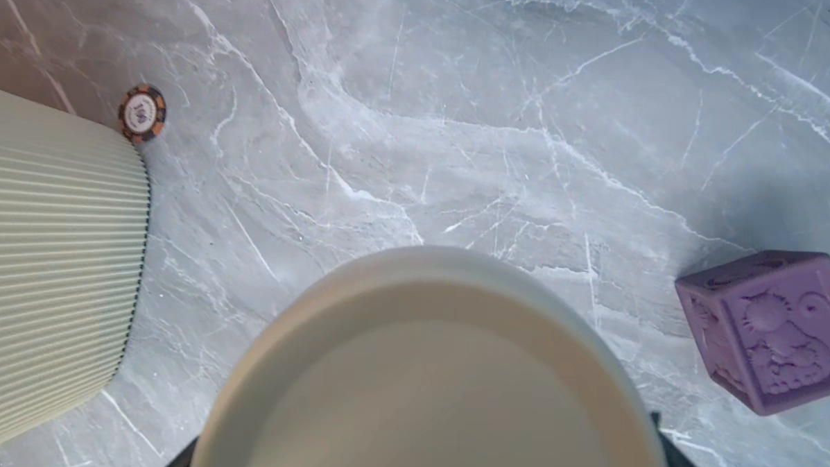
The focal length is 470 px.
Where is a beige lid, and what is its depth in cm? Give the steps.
Position in the image: (426, 434)
Edge pixels: (202, 432), (656, 432)
Size in the image = 656 − 202 = 454 px
Actual size ≈ 7.3 cm
Depth = focal length × actual size / size in the image = 470 × 7.3 / 454 = 7.6 cm
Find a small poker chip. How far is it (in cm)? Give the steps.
Position in the image: (143, 114)
Edge pixels: (135, 86), (149, 141)
Size in the image = √((149 − 135)² + (141 − 86)²) = 57 px
Actual size ≈ 4.1 cm
Depth = focal length × actual size / size in the image = 470 × 4.1 / 57 = 33.8 cm
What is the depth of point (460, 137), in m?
0.30
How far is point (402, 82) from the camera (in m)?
0.32
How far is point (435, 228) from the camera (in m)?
0.30
